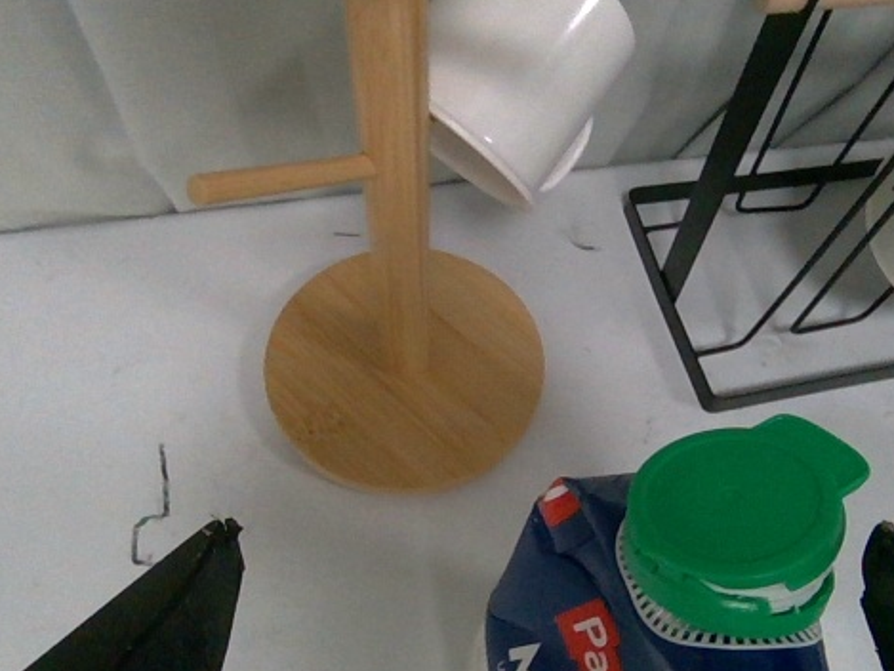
In this photo, the way the wooden stand located at [403, 357] must go, left or right, to reach the green cap located at [732, 509] is right.
from the camera's view, the cup is, relative to the green cap located at [732, 509], on the left.
Pushing the green cap located at [732, 509] to the cup moves it, in depth from the camera, farther
In this shot, the vertical image direction of the green cap located at [732, 509] with respect to the cup is down.
